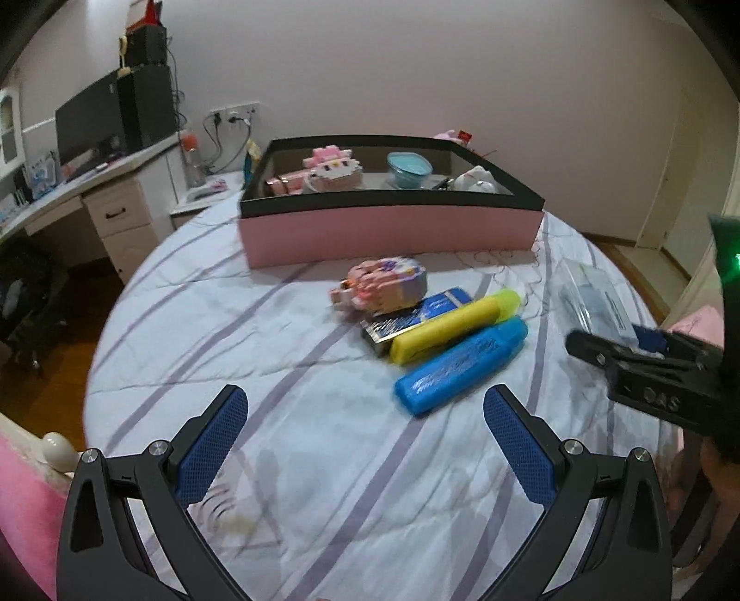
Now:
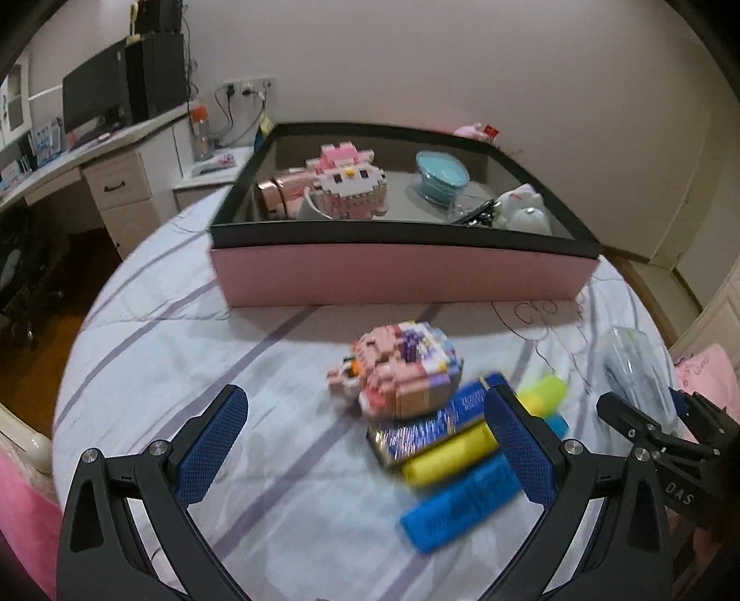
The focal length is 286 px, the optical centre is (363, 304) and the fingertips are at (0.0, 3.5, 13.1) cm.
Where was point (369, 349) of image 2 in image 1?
[358, 271]
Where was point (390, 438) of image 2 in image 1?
[379, 326]
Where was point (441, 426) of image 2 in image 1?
[416, 318]
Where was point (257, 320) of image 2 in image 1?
[273, 273]
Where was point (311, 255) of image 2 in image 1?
[313, 219]
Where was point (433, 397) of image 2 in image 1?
[405, 290]
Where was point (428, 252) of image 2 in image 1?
[396, 211]
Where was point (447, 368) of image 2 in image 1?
[413, 271]
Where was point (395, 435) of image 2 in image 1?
[382, 324]
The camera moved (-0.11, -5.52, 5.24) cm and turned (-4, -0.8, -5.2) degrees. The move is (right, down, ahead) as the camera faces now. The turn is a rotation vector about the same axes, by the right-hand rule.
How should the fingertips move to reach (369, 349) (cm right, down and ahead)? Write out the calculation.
In image 1: (358, 271)
Lens distortion: small
Without the rotation = (358, 271) rotated by (4, 0.8, 5.2) degrees = (366, 250)
Shift in y = 250 - 349 = -99 px
Pixels from centre = 250 - 304 = -54 px
Depth = (focal length · move down - pixels from centre · move ahead) / shift = (286 · (-5.52) - (-54) · 5.24) / (-99) = (-1578.72 - (-282.96)) / (-99) = -1295.76 / (-99) = 13.1 cm
Right of the camera = (x - centre x) · depth / focal length = (369 - 363) · 13.1 / 286 = 0.3 cm
Down from the camera = (y - centre y) · depth / focal length = (349 - 304) · 13.1 / 286 = 2.1 cm
From the fingertips = (right, down, depth) - fingertips = (0.3, 2.1, 13.1) - (0.0, 3.5, 13.1) = (0.3, -1.4, 0.0) cm
Would closing now pinch that exact spot? maybe
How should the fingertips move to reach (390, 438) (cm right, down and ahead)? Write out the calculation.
In image 1: (379, 326)
Lens distortion: too large to triangulate
Depth ≈ 11.3 cm
Right of the camera ≈ 1.2 cm
Down from the camera ≈ 5.8 cm
From the fingertips = (right, down, depth) - fingertips = (1.2, 5.8, 11.3) - (0.0, 3.5, 13.1) = (1.2, 2.3, -1.8) cm
Would closing now pinch that exact spot? maybe
